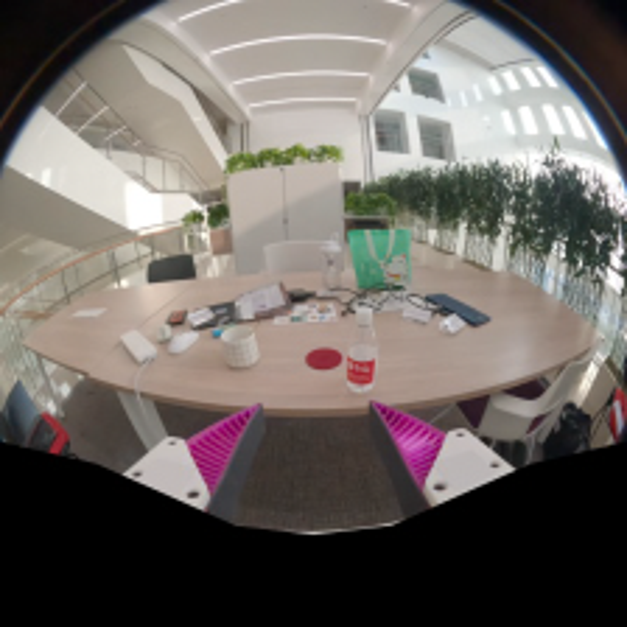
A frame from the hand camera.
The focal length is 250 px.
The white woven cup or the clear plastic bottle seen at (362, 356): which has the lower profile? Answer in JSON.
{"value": "white woven cup"}

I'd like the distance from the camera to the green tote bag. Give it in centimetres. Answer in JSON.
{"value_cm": 95.5}

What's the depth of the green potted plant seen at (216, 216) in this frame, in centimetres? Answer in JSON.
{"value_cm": 314.5}

